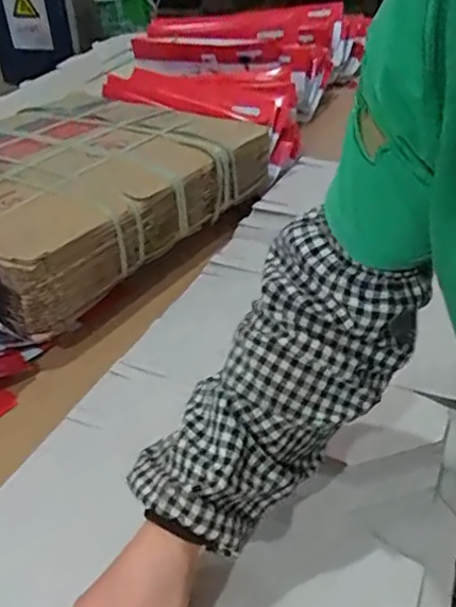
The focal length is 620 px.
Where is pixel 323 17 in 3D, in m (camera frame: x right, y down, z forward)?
(0.211, -0.635, 1.397)

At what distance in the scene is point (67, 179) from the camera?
773 mm

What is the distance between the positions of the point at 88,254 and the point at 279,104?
528 millimetres

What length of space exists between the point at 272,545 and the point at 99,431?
0.754 feet

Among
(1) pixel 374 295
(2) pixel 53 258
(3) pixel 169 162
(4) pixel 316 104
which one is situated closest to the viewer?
(1) pixel 374 295

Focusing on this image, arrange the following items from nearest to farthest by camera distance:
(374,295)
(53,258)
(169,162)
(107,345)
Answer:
(374,295), (53,258), (107,345), (169,162)

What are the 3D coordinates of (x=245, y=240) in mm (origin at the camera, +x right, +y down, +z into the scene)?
(24, -90, 890)

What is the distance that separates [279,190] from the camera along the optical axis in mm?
1029

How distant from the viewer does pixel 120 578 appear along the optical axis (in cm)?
37.7

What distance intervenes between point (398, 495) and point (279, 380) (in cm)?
17.4

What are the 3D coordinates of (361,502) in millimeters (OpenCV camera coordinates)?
(106, 158, 493)

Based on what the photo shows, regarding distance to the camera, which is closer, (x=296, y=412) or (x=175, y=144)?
(x=296, y=412)

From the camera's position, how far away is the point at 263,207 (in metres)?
0.97

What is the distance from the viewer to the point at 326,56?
4.418ft

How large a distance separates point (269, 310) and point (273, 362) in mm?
34

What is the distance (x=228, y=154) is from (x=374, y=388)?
542mm

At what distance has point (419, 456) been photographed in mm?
526

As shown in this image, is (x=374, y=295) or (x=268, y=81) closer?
(x=374, y=295)

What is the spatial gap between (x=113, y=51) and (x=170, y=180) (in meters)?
1.11

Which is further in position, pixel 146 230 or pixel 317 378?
pixel 146 230

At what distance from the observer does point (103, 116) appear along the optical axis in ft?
3.33

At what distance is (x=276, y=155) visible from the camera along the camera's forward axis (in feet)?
3.41

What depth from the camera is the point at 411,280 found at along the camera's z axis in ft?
1.29
